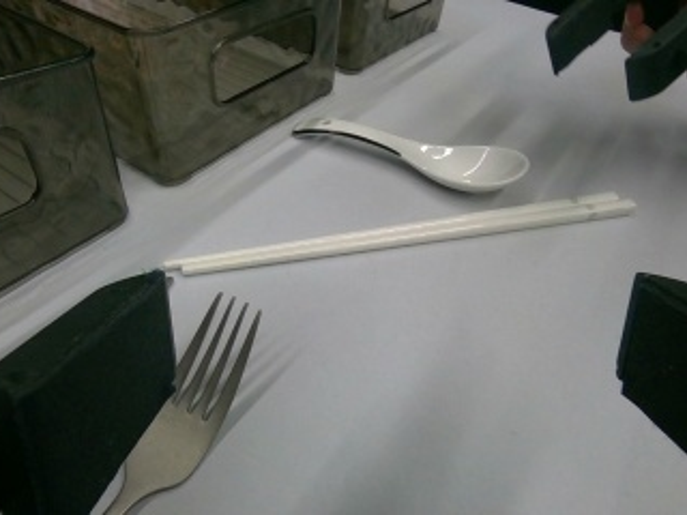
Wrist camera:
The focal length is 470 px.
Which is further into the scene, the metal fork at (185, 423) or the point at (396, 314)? the point at (396, 314)
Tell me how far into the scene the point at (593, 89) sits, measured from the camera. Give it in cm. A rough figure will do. about 37 cm
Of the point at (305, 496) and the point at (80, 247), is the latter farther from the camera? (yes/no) yes
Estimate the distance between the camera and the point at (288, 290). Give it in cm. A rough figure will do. about 20 cm
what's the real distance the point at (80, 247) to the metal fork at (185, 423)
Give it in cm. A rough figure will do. about 10 cm
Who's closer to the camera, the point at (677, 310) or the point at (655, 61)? the point at (677, 310)
